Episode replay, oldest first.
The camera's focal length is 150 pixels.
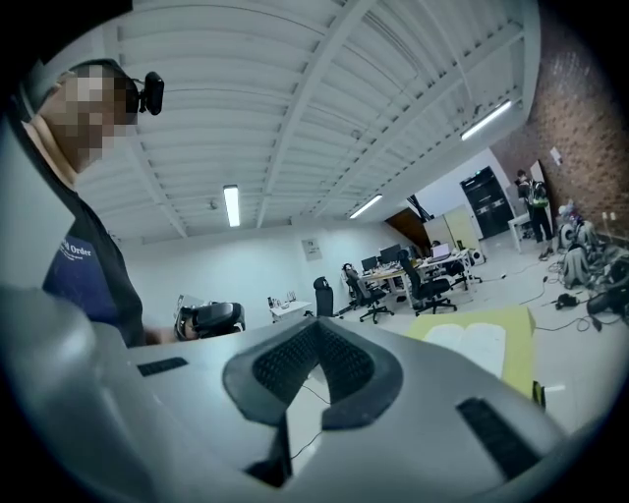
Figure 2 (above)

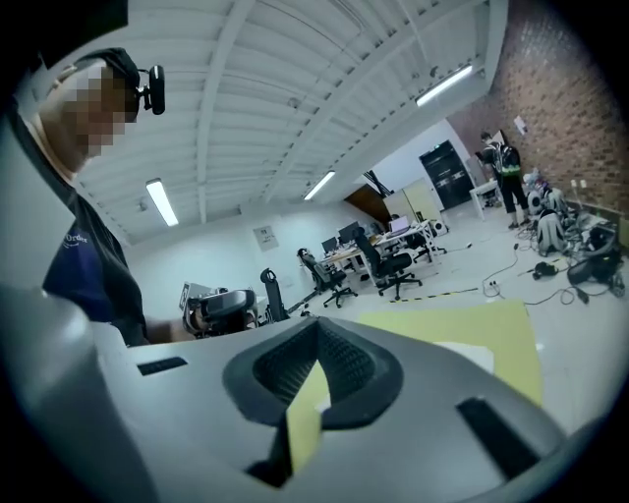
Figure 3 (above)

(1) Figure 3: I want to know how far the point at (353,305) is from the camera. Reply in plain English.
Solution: Depth: 232 cm.
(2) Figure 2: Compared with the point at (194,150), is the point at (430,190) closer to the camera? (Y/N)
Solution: N
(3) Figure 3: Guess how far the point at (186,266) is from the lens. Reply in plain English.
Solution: Its depth is about 244 cm.
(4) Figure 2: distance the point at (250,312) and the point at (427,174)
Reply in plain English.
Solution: roughly 536 cm
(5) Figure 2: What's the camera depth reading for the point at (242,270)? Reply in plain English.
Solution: 312 cm.
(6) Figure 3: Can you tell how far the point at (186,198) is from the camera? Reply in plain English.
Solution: That's 211 cm.
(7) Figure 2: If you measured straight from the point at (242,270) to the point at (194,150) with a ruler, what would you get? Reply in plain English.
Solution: Approximately 247 cm.
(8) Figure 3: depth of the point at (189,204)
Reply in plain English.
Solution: Roughly 229 cm from the viewpoint.
